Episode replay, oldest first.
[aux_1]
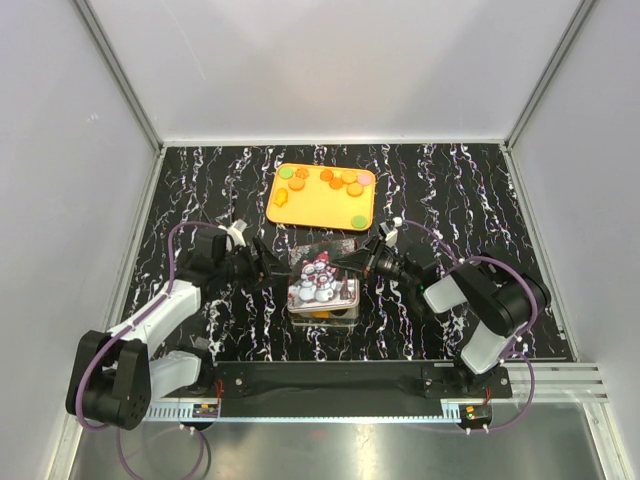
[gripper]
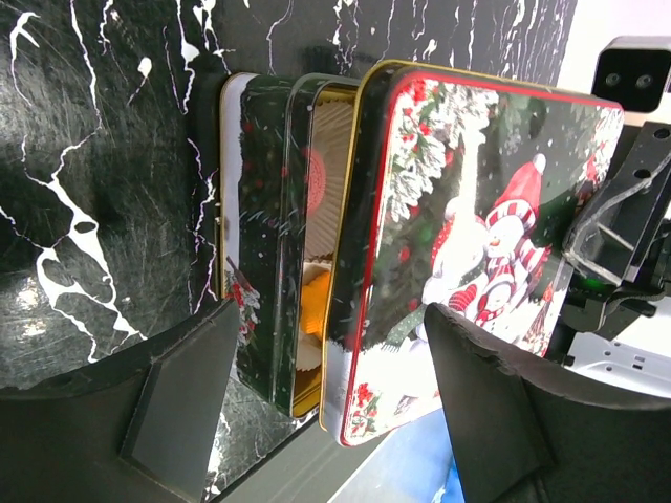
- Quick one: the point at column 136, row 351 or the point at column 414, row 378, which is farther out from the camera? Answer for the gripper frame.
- the point at column 414, row 378
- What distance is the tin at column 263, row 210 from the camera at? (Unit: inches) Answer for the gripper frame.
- 7.1 inches
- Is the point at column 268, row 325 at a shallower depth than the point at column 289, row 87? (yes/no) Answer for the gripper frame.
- no
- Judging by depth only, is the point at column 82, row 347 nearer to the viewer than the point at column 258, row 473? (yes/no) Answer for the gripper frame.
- yes
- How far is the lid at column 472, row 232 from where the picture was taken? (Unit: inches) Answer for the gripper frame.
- 7.0 inches
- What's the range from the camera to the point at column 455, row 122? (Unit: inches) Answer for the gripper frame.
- 5.8 inches
